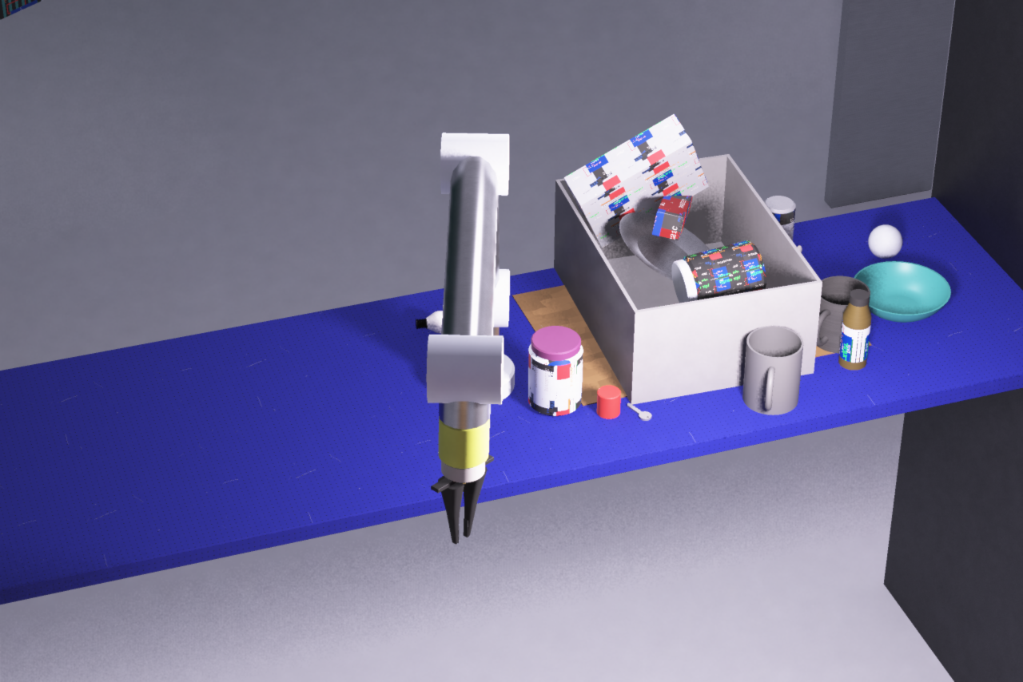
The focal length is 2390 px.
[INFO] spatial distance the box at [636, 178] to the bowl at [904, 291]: 0.5 m
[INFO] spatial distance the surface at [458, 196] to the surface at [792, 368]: 0.6 m
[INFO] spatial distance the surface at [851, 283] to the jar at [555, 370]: 0.5 m
